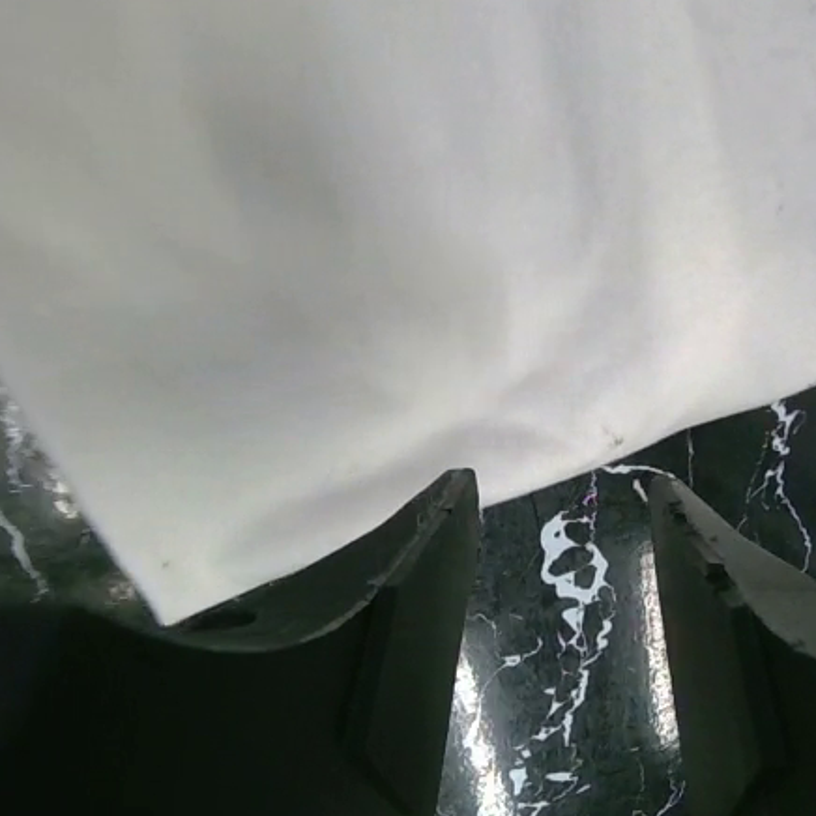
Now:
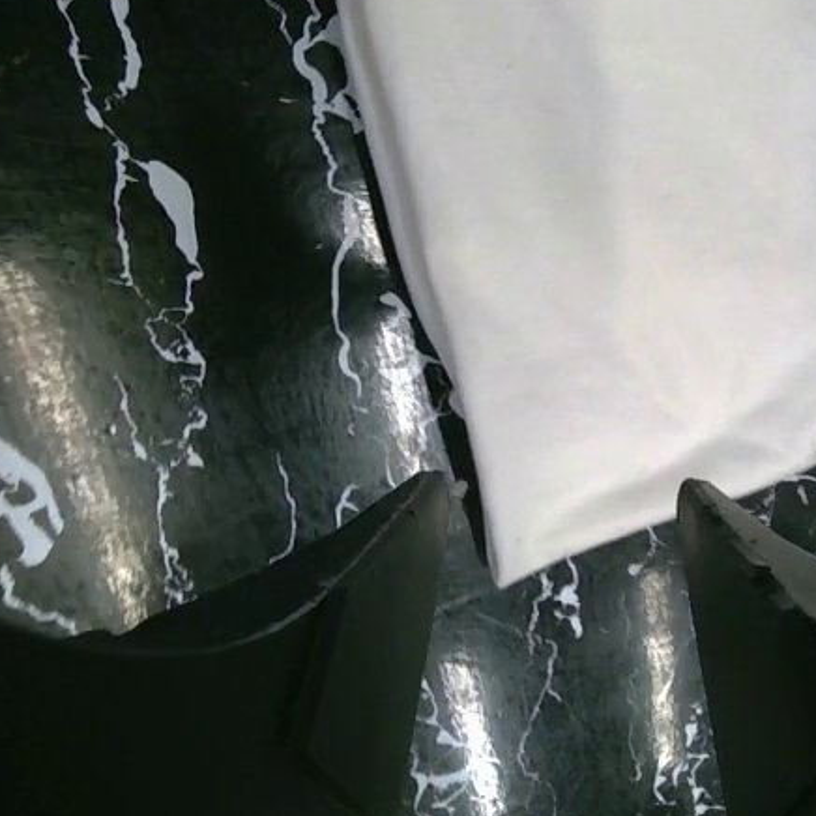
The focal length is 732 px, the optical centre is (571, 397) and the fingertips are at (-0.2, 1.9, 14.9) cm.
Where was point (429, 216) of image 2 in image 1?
out of view
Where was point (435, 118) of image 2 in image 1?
out of view
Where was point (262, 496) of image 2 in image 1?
out of view
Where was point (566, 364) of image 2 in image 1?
[187, 321]
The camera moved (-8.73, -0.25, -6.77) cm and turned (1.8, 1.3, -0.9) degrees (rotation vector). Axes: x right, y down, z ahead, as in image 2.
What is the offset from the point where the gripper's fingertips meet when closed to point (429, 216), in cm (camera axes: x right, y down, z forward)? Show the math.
Same point in image 1: out of view, so can't triangulate
Depth by eye ≈ 19.6 cm
Right of the camera = (x - centre x) · depth / focal length = (429 - 571) · 19.6 / 732 = -3.8 cm
Down from the camera = (y - centre y) · depth / focal length = (216 - 397) · 19.6 / 732 = -4.8 cm
Offset = (right, down, depth) - fingertips = (-3.8, -4.8, 19.6) - (-0.2, 1.9, 14.9) = (-3.6, -6.7, 4.7) cm
Between the fingers? no
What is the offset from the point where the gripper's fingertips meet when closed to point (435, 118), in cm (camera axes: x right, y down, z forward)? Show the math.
Same point in image 1: out of view, so can't triangulate
Depth by eye ≈ 19.1 cm
Right of the camera = (x - centre x) · depth / focal length = (435 - 571) · 19.1 / 732 = -3.5 cm
Down from the camera = (y - centre y) · depth / focal length = (118 - 397) · 19.1 / 732 = -7.3 cm
Offset = (right, down, depth) - fingertips = (-3.5, -7.3, 19.1) - (-0.2, 1.9, 14.9) = (-3.3, -9.2, 4.2) cm
Between the fingers? no
